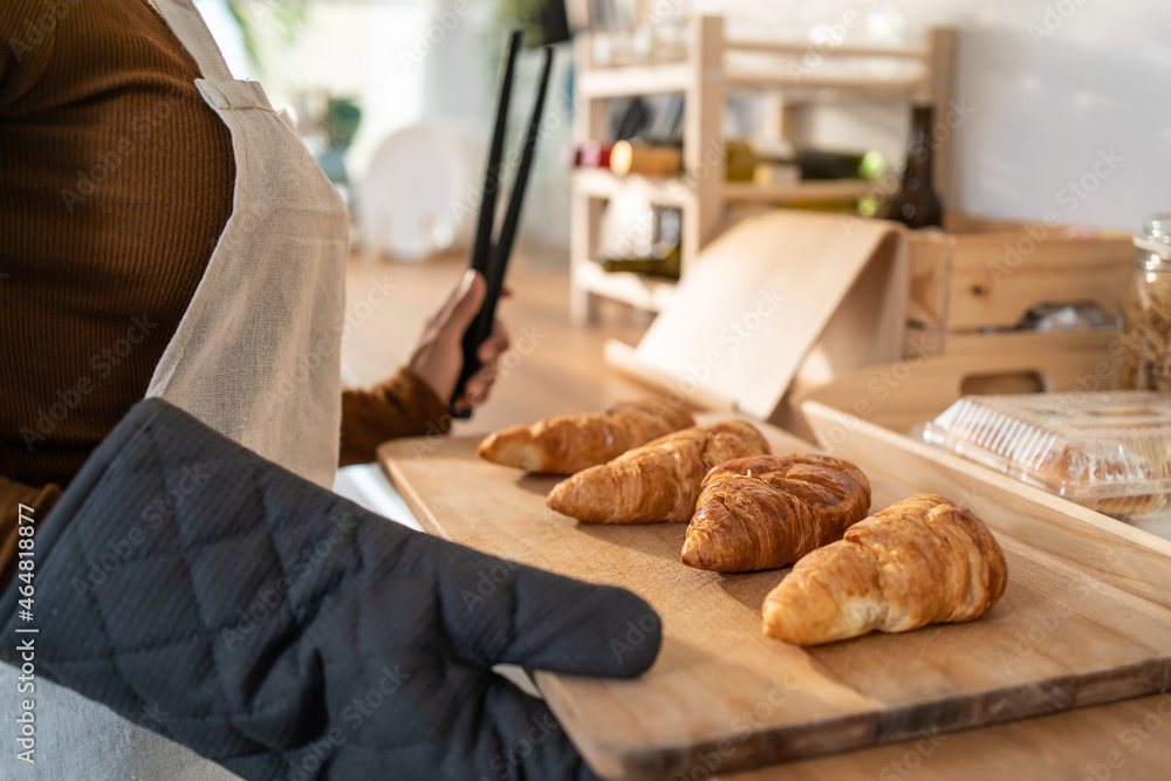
depth at the shelf plank near (824, 83): 7.2 ft.
the wooden shelving unit near (707, 139) length: 2.0 ft.
more distant: the wooden crate near (1008, 274) or the dark wine bottle near (917, 178): The dark wine bottle.
the wooden shelving unit near (707, 139) camera depth: 7.2 ft.
